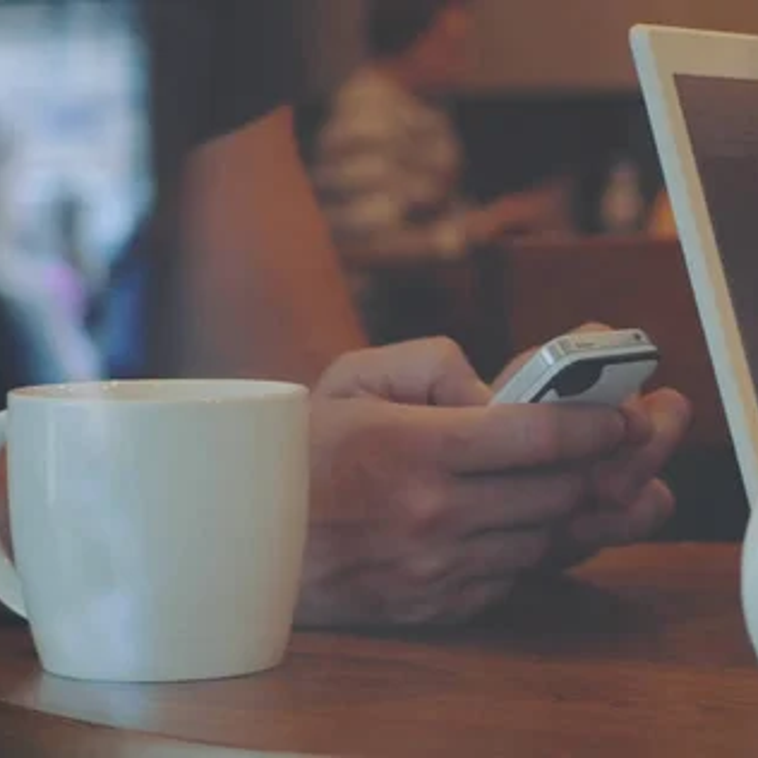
Input: Which sits closer to the camera, the surface at <555, 37> or the smartphone located at <584, 370>, in this frame?
Output: smartphone located at <584, 370>
Input: Please verify whether the lens is less than 1.4 ft from the surface at <229, 612>.
Output: No.
Input: What depth would a depth sensor at the camera report for the surface at <1, 137> in feet? No need to be exact. Leave out the unit.
Output: 4
